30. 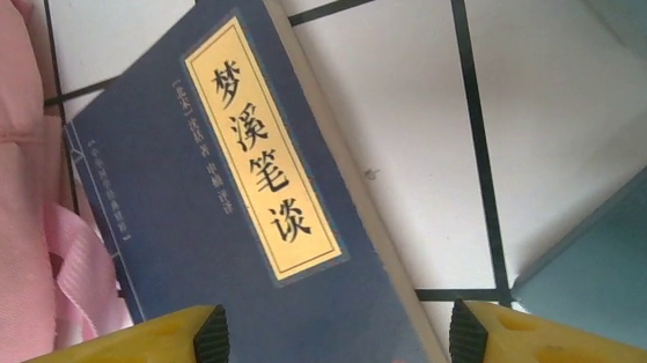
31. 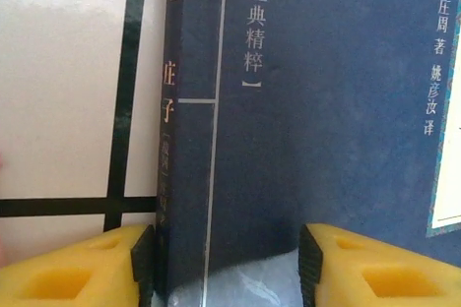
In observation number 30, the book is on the left.
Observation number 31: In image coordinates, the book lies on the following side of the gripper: right.
